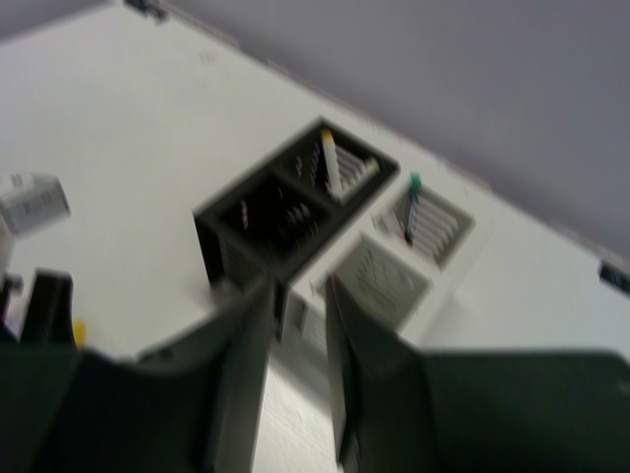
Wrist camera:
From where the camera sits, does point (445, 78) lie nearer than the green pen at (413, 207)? No
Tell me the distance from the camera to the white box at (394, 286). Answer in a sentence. I'd say 14.5 inches.
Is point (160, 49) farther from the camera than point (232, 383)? Yes
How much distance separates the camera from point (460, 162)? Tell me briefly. 24.6 inches, roughly.
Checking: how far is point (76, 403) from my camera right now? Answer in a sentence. That's 1.3 inches.
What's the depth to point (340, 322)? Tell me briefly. Somewhere near 3.9 inches.
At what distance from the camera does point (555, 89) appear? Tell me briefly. About 18.7 inches from the camera.
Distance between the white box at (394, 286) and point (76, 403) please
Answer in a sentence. I'd say 13.7 inches.
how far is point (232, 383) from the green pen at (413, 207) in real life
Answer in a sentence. It comes to 13.4 inches.
